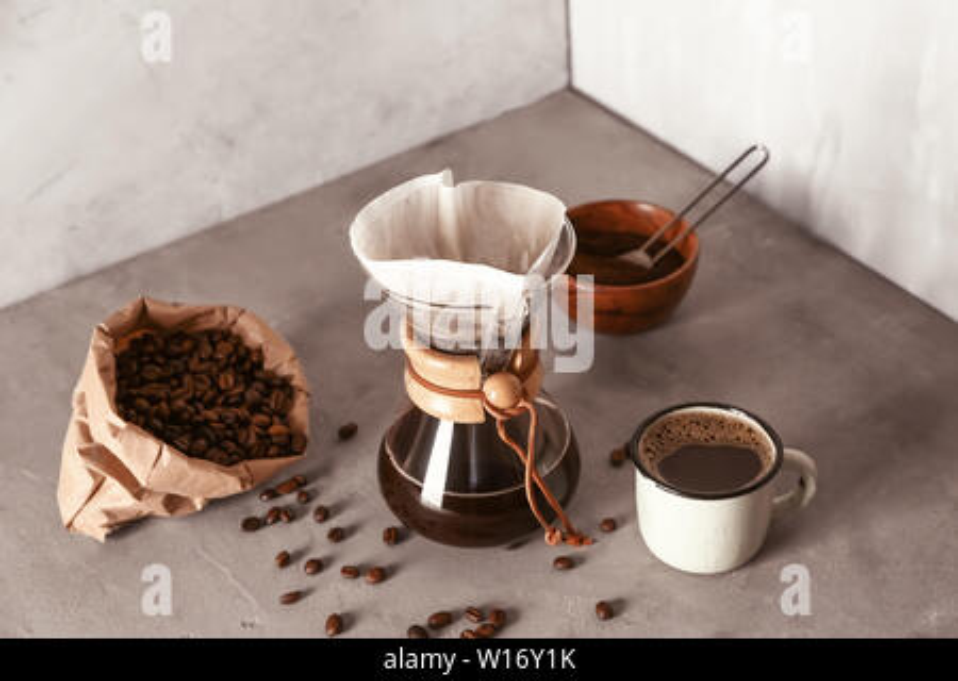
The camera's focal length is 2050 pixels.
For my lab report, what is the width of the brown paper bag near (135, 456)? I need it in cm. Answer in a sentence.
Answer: Side to side, the width of the brown paper bag near (135, 456) is about 11.7 centimeters.
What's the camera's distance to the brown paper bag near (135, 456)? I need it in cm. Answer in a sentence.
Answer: The distance between the lens and the brown paper bag near (135, 456) is 120.7 centimeters.
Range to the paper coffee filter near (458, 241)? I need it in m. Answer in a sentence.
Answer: The camera is separated from the paper coffee filter near (458, 241) by 1.200 meters.
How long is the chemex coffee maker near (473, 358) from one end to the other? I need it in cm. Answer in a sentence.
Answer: A ruler laid along the chemex coffee maker near (473, 358) would read about 21.9 centimeters.
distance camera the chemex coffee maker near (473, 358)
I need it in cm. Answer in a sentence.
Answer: Along the camera's viewing axis, the chemex coffee maker near (473, 358) is 115.9 centimeters out.
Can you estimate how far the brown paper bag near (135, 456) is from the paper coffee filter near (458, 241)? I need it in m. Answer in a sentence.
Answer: The distance separating the paper coffee filter near (458, 241) and the brown paper bag near (135, 456) is roughly 0.229 meters.
